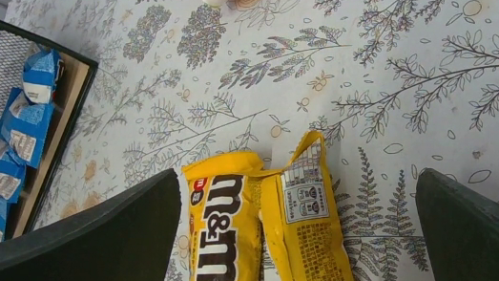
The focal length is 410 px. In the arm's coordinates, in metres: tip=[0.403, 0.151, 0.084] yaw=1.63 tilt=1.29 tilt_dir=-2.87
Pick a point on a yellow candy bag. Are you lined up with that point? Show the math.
Yellow candy bag: pixel (223, 192)
Where the gripper would land if lowered vertically: (392, 205)
Gap right in the picture ≈ -0.102 m
Gap up in the picture ≈ 0.015 m
Picture right, in the arm's axes = (cos(yaw), sin(yaw)) = (cos(1.63), sin(1.63)) = (-0.059, 0.998)
Picture up, in the arm's axes = (-sin(yaw), cos(yaw)) = (-0.998, -0.059)
Move = gap right × picture right + gap up × picture up = -0.102 × (-0.059, 0.998) + 0.015 × (-0.998, -0.059) = (-0.009, -0.103) m
Goal = tip + move = (0.403, 0.151) + (-0.009, -0.103) = (0.394, 0.048) m
Length of the move = √((-0.009)² + (-0.103)²) = 0.103 m
Lined up (within 0.02 m)? 0.103 ≥ 0.02, so no
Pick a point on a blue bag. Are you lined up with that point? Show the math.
Blue bag: pixel (2, 170)
Where the gripper would land if lowered vertically: (392, 205)
Gap right in the picture ≈ -0.417 m
Gap up in the picture ≈ 0.070 m
Picture right, in the arm's axes = (cos(yaw), sin(yaw)) = (cos(1.63), sin(1.63)) = (-0.059, 0.998)
Picture up, in the arm's axes = (-sin(yaw), cos(yaw)) = (-0.998, -0.059)
Move = gap right × picture right + gap up × picture up = -0.417 × (-0.059, 0.998) + 0.070 × (-0.998, -0.059) = (-0.045, -0.420) m
Goal = tip + move = (0.403, 0.151) + (-0.045, -0.420) = (0.358, -0.269) m
Length of the move = √((-0.045)² + (-0.420)²) = 0.422 m
Lined up (within 0.02 m)? 0.422 ≥ 0.02, so no
